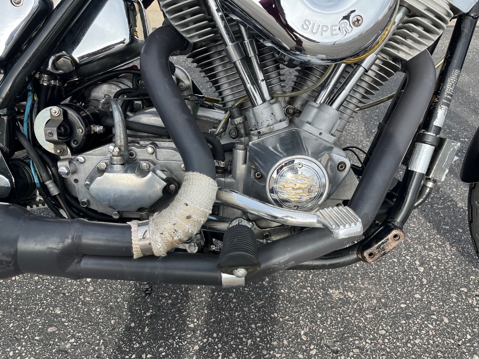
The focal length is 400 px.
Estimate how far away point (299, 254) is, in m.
0.55
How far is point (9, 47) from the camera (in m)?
0.58
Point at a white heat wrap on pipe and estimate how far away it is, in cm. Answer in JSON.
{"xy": [179, 216], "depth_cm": 50.7}
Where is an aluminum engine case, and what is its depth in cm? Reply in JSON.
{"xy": [290, 155], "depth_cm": 56.4}
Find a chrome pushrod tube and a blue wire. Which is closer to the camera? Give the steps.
Chrome pushrod tube: at (363, 66), depth ~ 55.9 cm
Blue wire: at (26, 129), depth ~ 64.2 cm
Compare the depths: 55.9 < 64.2
Closer: chrome pushrod tube
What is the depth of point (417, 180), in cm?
60.5
